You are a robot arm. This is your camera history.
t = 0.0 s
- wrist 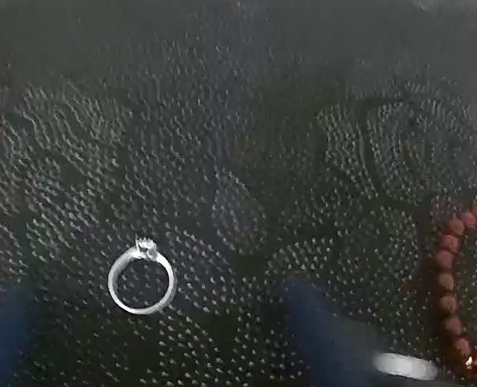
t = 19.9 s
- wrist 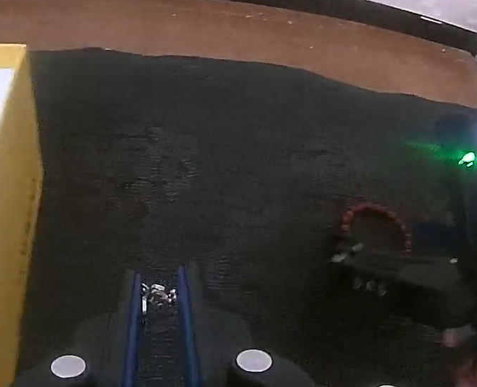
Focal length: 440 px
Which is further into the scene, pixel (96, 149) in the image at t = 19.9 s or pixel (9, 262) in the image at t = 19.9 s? Of the two, pixel (96, 149) in the image at t = 19.9 s and pixel (9, 262) in the image at t = 19.9 s, the farther is pixel (96, 149) in the image at t = 19.9 s.
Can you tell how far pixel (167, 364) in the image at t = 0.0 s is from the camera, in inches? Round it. Judging by eye, pixel (167, 364) in the image at t = 0.0 s is 4 inches from the camera.
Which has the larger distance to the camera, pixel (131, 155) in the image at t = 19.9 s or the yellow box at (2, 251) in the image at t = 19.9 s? Between pixel (131, 155) in the image at t = 19.9 s and the yellow box at (2, 251) in the image at t = 19.9 s, the more distant from the lens is pixel (131, 155) in the image at t = 19.9 s.
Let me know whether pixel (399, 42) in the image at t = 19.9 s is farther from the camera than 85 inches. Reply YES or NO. NO
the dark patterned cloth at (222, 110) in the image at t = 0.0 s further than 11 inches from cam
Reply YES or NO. NO
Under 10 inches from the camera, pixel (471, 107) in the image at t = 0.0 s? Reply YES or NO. YES
